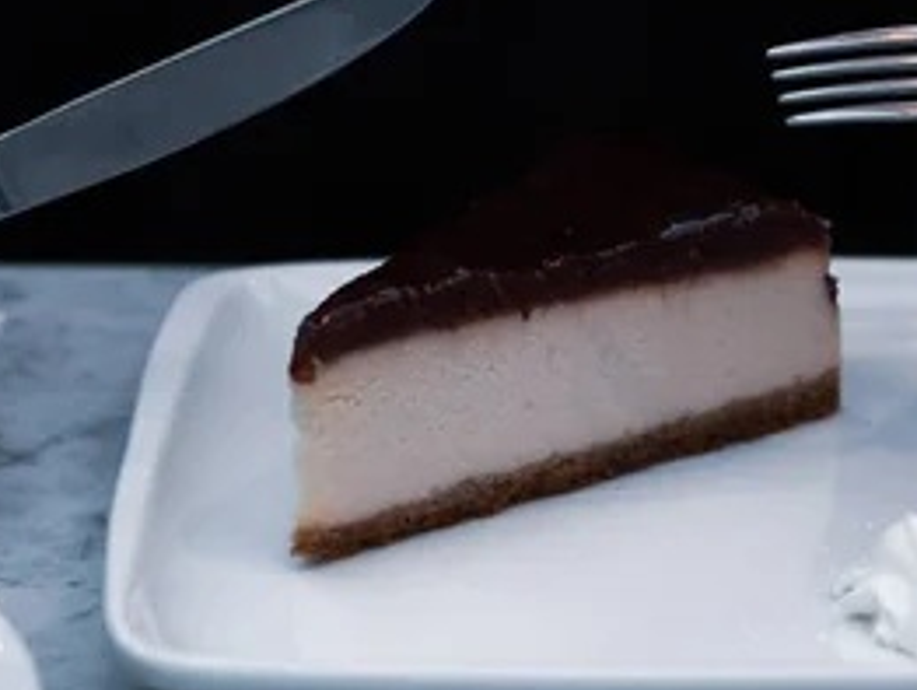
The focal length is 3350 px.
**Can I get the width of the slice of cheesecake?**
5.8 cm

